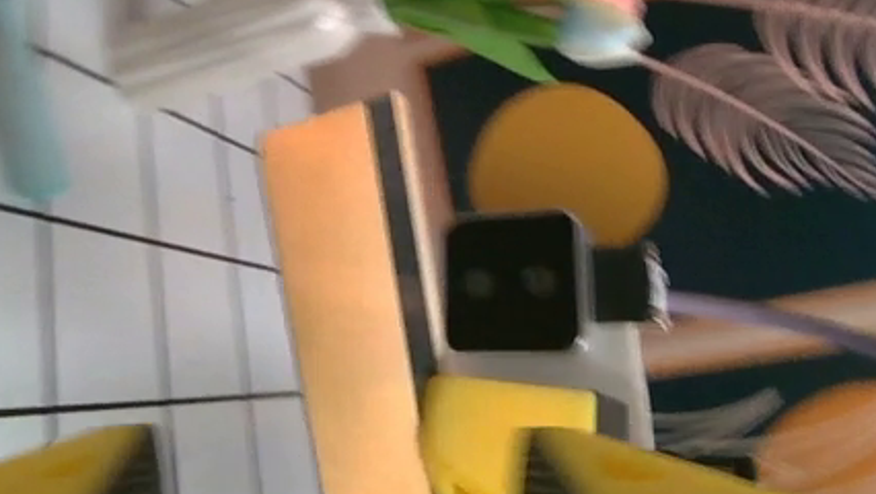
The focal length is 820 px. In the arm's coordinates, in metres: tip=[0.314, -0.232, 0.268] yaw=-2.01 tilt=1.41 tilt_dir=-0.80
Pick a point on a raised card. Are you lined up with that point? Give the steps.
Raised card: at (344, 369)
Where the gripper would land if lowered straight down: left of the image
Offset right in the image ≈ 0.030 m
Offset up in the image ≈ 0.028 m
Image right, in the arm's axes = (cos(yaw), sin(yaw)) = (cos(-2.01), sin(-2.01)) = (-0.425, -0.905)
Image up, in the arm's axes = (-sin(yaw), cos(yaw)) = (0.905, -0.425)
Move = offset right * image right + offset up * image up = 0.030 * (-0.425, -0.905) + 0.028 * (0.905, -0.425) = (0.013, -0.039) m
Goal = tip + move = (0.314, -0.232) + (0.013, -0.039) = (0.327, -0.271) m
Distance to move = sqrt(0.013^2 + (-0.039)^2) = 0.041 m
Lined up (within 0.02 m)? 0.041 >= 0.02, so no
